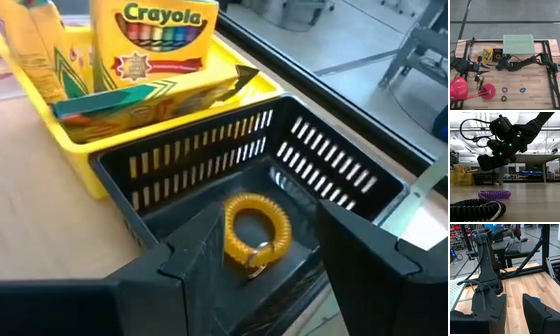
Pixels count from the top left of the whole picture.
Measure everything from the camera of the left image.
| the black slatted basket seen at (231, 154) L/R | left |
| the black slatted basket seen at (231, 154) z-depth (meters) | 0.22 |
